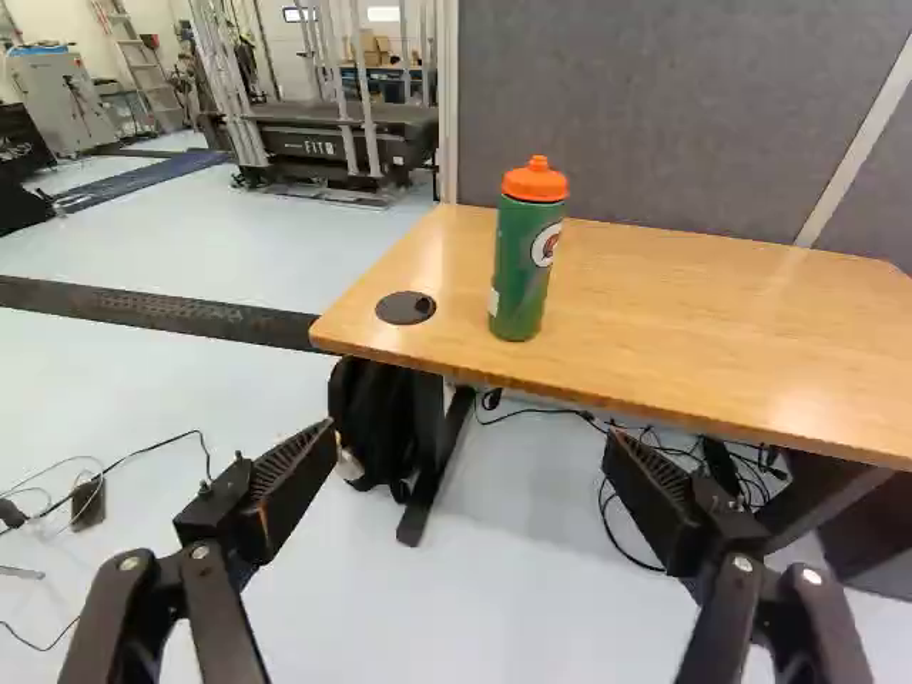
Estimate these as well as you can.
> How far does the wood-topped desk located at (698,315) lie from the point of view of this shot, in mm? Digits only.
506
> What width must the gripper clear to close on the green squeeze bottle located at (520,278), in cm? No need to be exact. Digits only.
6
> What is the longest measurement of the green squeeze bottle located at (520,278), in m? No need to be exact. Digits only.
0.21
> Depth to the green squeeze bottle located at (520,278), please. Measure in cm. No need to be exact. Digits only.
39
